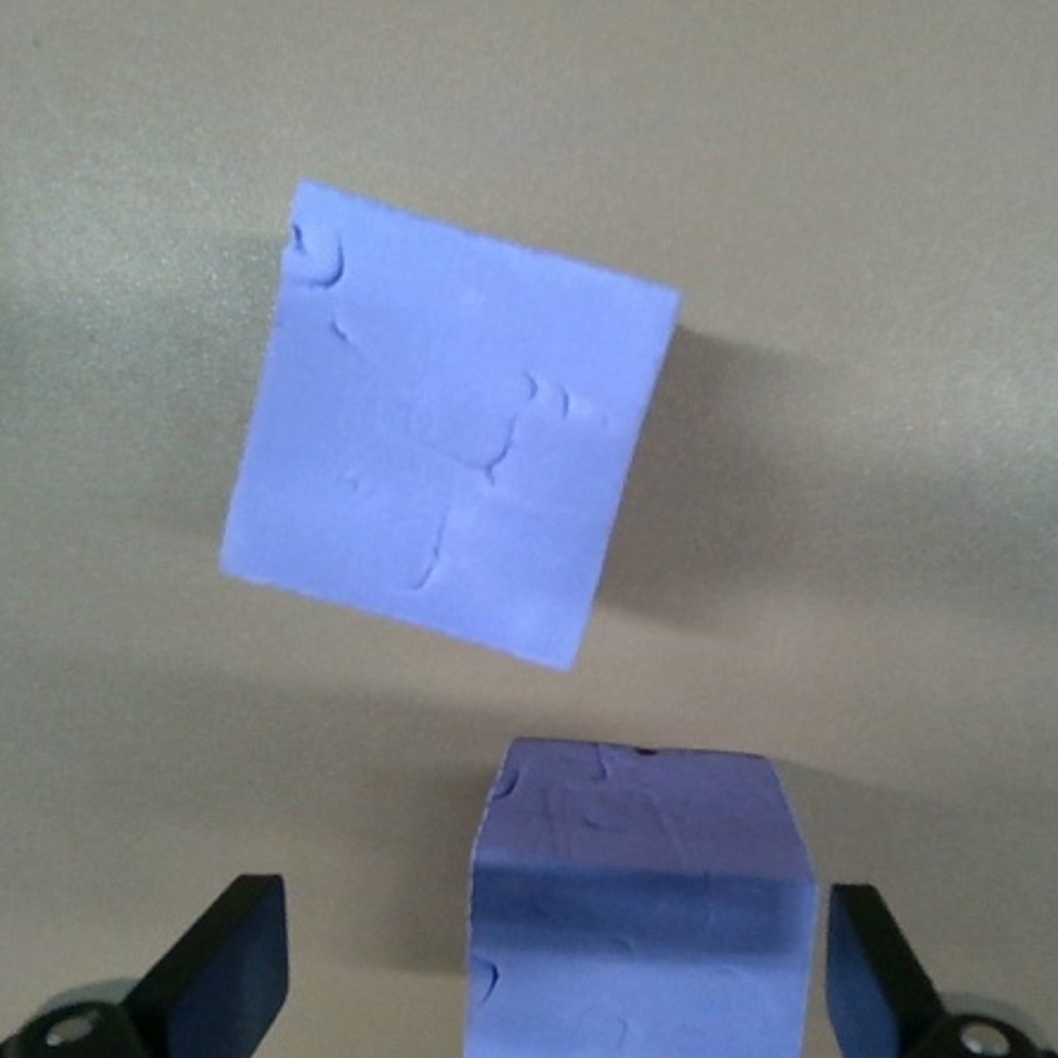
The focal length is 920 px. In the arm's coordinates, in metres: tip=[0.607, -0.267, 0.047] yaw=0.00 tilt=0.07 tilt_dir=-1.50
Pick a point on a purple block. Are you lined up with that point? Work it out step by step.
Purple block: pixel (647, 952)
Spot straight below the gripper: (558, 929)
Offset right in the image ≈ 0.016 m
Offset up in the image ≈ -0.002 m
Image right, in the arm's axes = (cos(yaw), sin(yaw)) = (cos(0.00), sin(0.00)) = (1.000, 0.000)
Image up, in the arm's axes = (-sin(yaw), cos(yaw)) = (0.000, 1.000)
Move = offset right × image right + offset up × image up = 0.016 × (1.000, 0.000) + (-0.002) × (0.000, 1.000) = (0.016, -0.002) m
Goal = tip + move = (0.607, -0.267) + (0.016, -0.002) = (0.623, -0.269) m
Length of the move = √(0.016² + (-0.002)²) = 0.016 m
Lined up (within 0.02 m)? 0.016 < 0.02, so yes
